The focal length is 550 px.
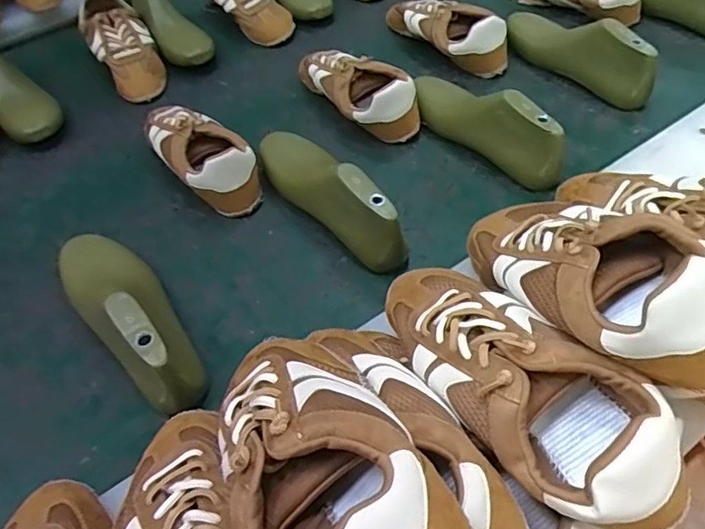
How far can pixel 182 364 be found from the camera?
48.0 centimetres

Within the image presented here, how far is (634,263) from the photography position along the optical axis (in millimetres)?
371

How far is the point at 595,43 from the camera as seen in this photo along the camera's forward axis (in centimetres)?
75.1

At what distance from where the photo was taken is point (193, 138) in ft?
2.165

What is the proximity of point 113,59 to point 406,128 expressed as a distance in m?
0.472

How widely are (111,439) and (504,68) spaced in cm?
71.1

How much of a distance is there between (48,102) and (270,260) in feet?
1.681

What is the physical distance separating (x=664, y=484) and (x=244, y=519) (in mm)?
219

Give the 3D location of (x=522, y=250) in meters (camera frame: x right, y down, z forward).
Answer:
(0.129, -0.011, 0.416)

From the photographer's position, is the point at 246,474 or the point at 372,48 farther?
the point at 372,48

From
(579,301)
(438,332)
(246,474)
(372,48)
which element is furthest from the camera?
(372,48)

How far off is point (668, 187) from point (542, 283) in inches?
7.43

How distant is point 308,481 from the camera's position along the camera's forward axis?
0.282 m

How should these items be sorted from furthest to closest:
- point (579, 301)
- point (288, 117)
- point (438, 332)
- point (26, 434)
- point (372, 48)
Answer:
point (372, 48) → point (288, 117) → point (26, 434) → point (438, 332) → point (579, 301)

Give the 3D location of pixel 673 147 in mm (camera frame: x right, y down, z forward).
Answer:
(372, -135, 636)

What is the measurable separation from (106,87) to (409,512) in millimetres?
840

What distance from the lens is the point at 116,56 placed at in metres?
0.832

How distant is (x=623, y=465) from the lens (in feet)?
0.936

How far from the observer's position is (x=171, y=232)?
2.093ft

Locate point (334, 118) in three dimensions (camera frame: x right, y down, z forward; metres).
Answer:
(-0.026, -0.208, 0.784)

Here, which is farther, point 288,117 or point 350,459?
point 288,117

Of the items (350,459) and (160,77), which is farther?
(160,77)

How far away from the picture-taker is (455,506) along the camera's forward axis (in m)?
0.245
